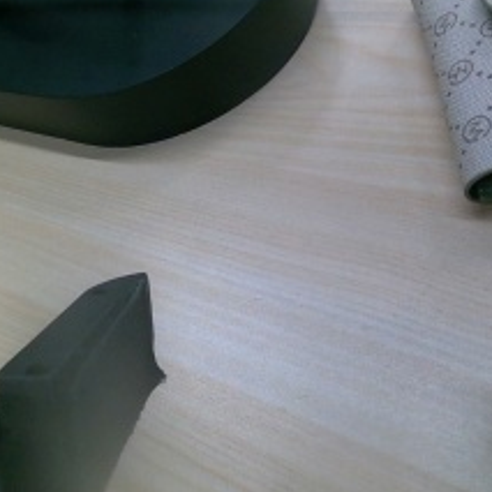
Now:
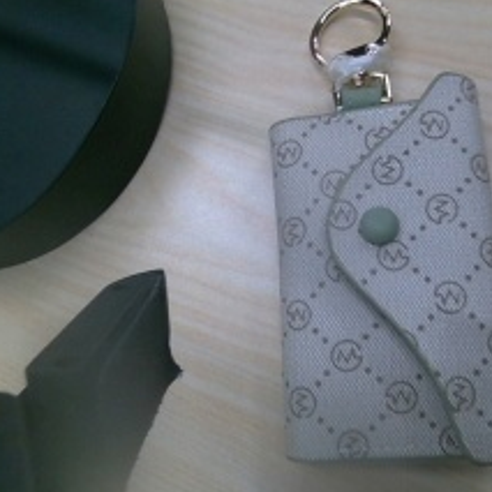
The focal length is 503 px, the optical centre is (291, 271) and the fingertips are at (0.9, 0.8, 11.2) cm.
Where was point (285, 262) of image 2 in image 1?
[440, 47]
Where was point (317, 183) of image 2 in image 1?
out of view
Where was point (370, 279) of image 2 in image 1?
out of view
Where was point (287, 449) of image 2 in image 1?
[464, 180]
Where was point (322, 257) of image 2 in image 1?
[475, 27]
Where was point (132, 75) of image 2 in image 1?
out of view
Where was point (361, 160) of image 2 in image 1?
out of view
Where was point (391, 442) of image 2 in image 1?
out of view
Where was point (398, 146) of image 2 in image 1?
out of view
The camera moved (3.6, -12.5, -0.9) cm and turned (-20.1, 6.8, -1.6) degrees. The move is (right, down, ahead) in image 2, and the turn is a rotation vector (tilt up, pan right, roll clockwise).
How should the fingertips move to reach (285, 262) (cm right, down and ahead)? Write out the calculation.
In image 1: (440, 47)
Lens distortion: small
Without the rotation = (440, 47) rotated by (20.1, -6.8, 1.6) degrees = (417, -198)
Disparity in y = -198 - 262 = -460 px
Pixels from centre = -198 - 271 = -469 px
Depth = (focal length * move down - pixels from centre * move ahead) / disparity = (503 * (-12.5) - (-469) * (-0.9)) / (-460) = (-6287.5 - 422.1) / (-460) = -6709.6 / (-460) = 14.6 cm
Right of the camera = (x - centre x) * depth / focal length = (285 - 291) * 14.6 / 503 = -0.2 cm
Down from the camera = (y - centre y) * depth / focal length = (262 - 271) * 14.6 / 503 = -0.3 cm
From the fingertips = (right, down, depth) - fingertips = (-0.2, -0.3, 14.6) - (0.9, 0.8, 11.2) = (-1.1, -1.1, 3.4) cm
If I closed now, would that point be between the fingertips? no
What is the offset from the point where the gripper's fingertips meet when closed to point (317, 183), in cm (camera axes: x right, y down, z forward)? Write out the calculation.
In image 1: out of view, so can't triangulate
Estimated depth ≈ 14.3 cm
Right of the camera = (x - centre x) * depth / focal length = (317 - 291) * 14.3 / 503 = 0.7 cm
Down from the camera = (y - centre y) * depth / focal length = (183 - 271) * 14.3 / 503 = -2.5 cm
From the fingertips = (right, down, depth) - fingertips = (0.7, -2.5, 14.3) - (0.9, 0.8, 11.2) = (-0.2, -3.3, 3.1) cm
If I closed now, would that point be between the fingertips? no
